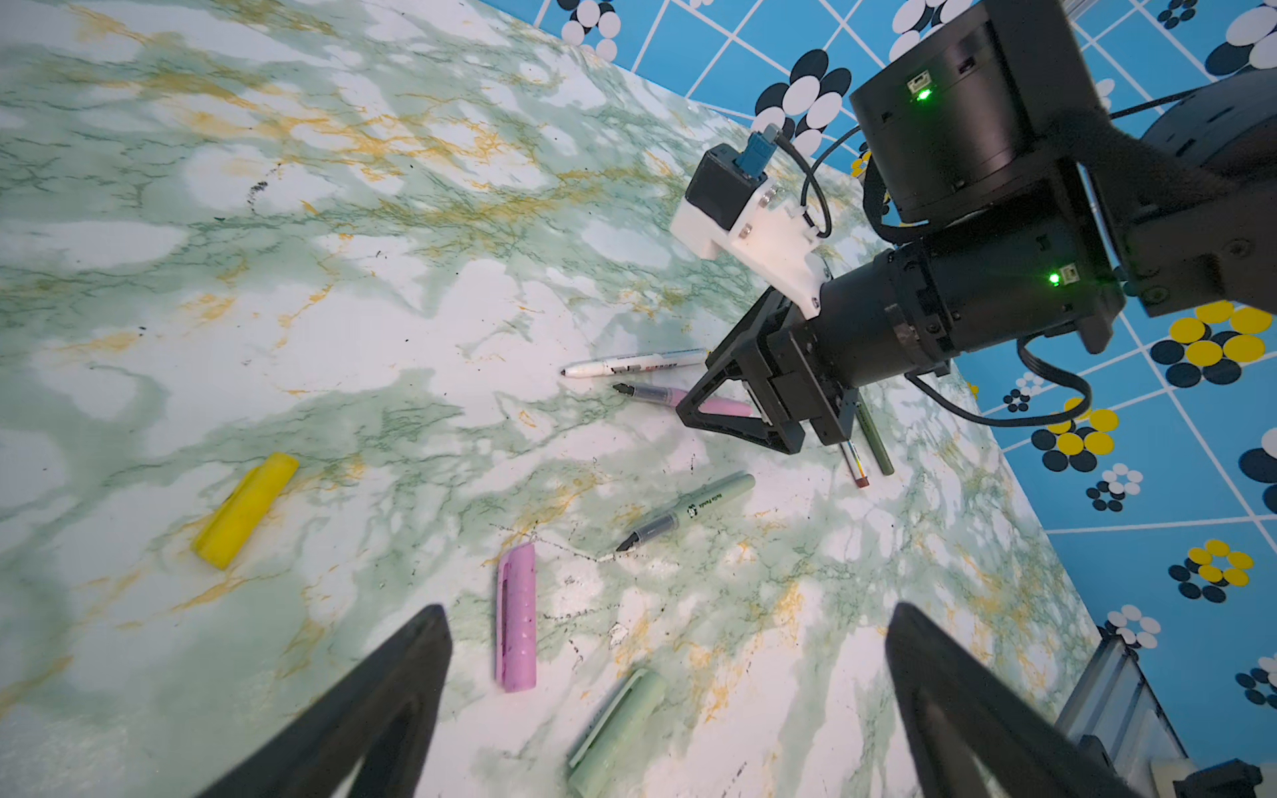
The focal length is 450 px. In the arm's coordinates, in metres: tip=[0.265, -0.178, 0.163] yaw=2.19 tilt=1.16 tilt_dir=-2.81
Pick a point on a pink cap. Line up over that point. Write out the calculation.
Pink cap: at (516, 616)
Where the gripper would land: (476, 668)
Gap right in the image: about 0.012 m
Gap up in the image: about 0.018 m
Image right, in the arm's axes = (cos(yaw), sin(yaw)) = (cos(2.19), sin(2.19)) = (-0.580, 0.814)
Image up, in the arm's axes = (-sin(yaw), cos(yaw)) = (-0.814, -0.580)
Move = gap right * image right + gap up * image up = 0.012 * (-0.580, 0.814) + 0.018 * (-0.814, -0.580) = (-0.022, -0.001) m
Target = tip + move = (0.265, -0.178) + (-0.022, -0.001) = (0.243, -0.179) m
Distance to move = sqrt((-0.022)^2 + (-0.001)^2) = 0.022 m
Already lined up (within 0.02 m)? 0.022 >= 0.02, so no
